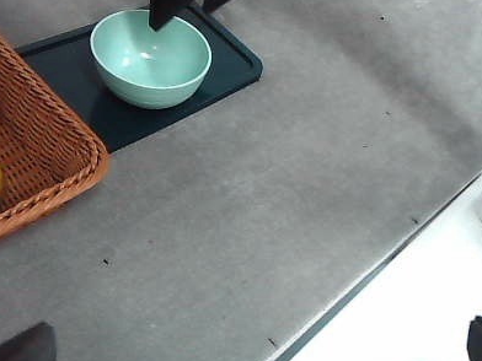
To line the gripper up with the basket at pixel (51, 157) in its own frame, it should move 7.5 inches to the left and 2.6 inches down.
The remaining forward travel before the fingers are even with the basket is 14.7 inches.
